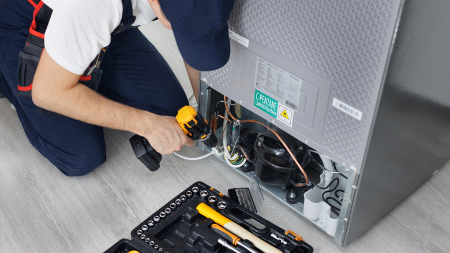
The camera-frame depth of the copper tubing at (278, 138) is 5.2 ft.
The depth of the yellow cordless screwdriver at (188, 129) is 5.2 ft.
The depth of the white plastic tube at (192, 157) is 5.9 ft.
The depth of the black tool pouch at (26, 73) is 5.2 ft.
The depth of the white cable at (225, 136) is 5.6 ft.
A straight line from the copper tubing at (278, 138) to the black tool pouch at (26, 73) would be 1.8 ft long.
